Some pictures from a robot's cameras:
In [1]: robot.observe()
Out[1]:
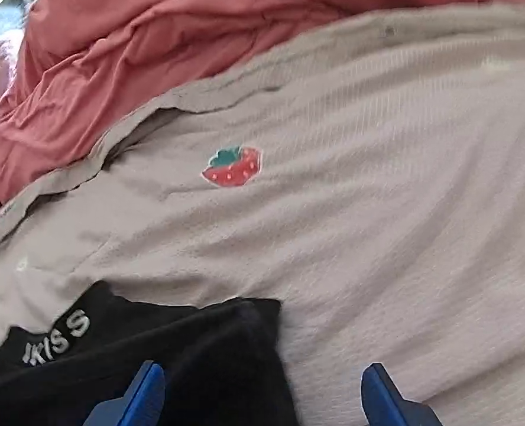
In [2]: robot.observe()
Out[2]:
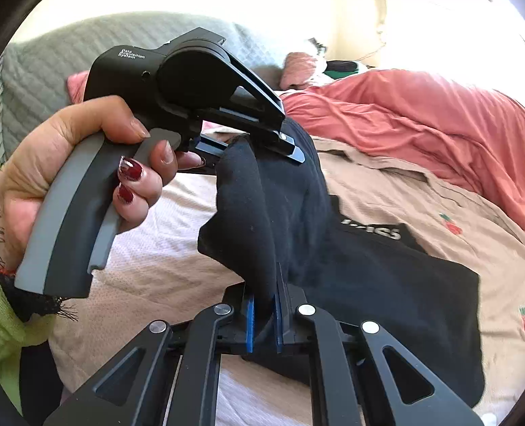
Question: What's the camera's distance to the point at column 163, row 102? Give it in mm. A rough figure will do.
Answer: Maybe 89 mm.

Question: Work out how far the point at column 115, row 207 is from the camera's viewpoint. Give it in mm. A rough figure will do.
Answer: The depth is 76 mm.

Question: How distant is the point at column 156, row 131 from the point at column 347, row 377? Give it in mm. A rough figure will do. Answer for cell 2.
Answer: Close to 134 mm.

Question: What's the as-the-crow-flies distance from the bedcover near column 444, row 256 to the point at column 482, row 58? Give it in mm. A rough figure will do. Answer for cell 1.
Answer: Best guess: 251 mm.

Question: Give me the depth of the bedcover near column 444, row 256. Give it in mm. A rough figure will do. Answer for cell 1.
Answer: Estimated at 184 mm.

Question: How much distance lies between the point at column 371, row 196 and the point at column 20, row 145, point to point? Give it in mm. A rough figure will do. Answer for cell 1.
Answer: About 528 mm apart.

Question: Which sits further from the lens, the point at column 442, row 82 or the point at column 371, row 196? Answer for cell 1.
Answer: The point at column 442, row 82, I'd say.

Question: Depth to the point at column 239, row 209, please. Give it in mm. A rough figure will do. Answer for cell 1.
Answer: Maybe 278 mm.

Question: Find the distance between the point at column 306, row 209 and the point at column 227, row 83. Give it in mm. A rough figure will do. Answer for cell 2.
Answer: My estimate is 130 mm.

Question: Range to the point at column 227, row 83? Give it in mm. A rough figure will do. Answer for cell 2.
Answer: The point at column 227, row 83 sits about 93 mm away.

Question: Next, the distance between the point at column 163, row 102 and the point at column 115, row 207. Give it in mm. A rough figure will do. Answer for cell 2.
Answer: Best guess: 58 mm.

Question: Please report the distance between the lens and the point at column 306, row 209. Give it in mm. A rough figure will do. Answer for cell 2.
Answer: Approximately 189 mm.

